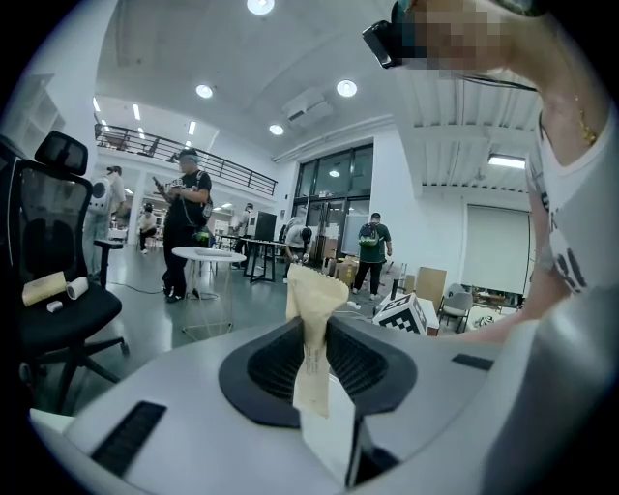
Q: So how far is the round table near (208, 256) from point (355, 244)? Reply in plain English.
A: Around 4.08 metres, point to point.
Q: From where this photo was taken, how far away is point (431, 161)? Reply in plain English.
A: Looks like 1.97 metres.
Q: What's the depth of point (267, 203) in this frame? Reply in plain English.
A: 6.36 metres from the camera.
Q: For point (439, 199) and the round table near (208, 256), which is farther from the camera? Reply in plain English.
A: Point (439, 199) is farther.
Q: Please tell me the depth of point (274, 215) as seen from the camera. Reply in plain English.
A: About 2.44 metres from the camera.
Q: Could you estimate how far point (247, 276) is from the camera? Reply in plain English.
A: Maybe 2.70 metres.
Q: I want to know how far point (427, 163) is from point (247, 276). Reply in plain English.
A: The distance is about 4.09 metres.
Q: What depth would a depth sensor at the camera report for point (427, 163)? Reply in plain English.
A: Around 2.07 metres.
